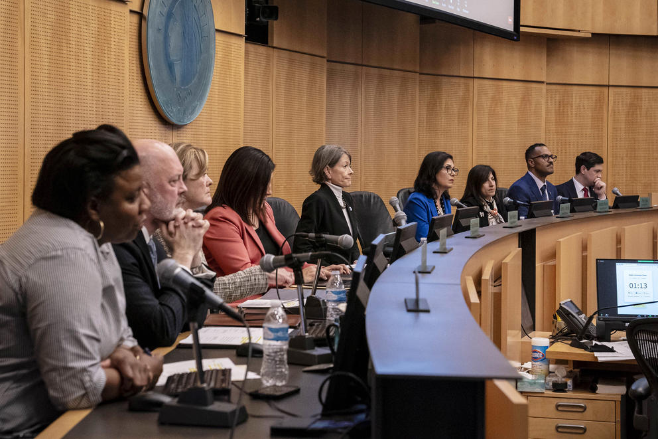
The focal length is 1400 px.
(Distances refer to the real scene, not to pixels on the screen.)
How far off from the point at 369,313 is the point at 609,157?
52.5 feet

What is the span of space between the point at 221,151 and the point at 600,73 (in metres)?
8.91

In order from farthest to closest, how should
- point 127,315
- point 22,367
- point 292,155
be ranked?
point 292,155
point 127,315
point 22,367

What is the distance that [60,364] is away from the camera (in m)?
2.88

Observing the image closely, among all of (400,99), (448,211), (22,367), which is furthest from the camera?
(400,99)

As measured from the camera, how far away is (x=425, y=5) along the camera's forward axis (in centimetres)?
1379

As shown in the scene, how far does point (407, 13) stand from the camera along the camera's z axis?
1606 cm

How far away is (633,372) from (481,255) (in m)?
1.50

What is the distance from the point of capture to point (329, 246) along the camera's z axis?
8781 millimetres

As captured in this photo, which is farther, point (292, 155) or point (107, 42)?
point (292, 155)

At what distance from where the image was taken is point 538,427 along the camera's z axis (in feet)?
22.4

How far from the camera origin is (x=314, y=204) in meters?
8.95

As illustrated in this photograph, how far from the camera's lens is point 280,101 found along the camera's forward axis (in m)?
13.3

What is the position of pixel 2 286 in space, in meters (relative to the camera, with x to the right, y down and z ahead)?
(-0.68, 0.14, 2.95)

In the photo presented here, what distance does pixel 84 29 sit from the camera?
773 centimetres

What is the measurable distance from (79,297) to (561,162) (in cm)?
1611

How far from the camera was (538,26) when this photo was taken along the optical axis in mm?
17344

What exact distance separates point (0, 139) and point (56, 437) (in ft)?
13.0

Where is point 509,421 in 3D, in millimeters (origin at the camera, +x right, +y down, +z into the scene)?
(351, 393, 2738)

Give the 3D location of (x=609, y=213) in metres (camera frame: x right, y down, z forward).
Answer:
(2.16, -0.05, 10.84)

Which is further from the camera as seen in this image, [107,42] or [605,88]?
[605,88]

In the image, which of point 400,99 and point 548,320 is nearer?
point 548,320

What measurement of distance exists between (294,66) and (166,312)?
9581 mm
